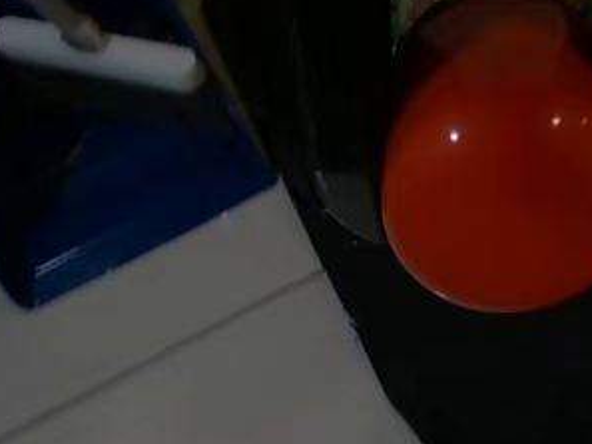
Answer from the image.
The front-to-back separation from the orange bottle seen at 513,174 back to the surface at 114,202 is 795 mm.
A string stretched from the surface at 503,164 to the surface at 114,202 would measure 820 mm.
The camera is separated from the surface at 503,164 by 70 mm.
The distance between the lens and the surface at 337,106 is 74 mm.
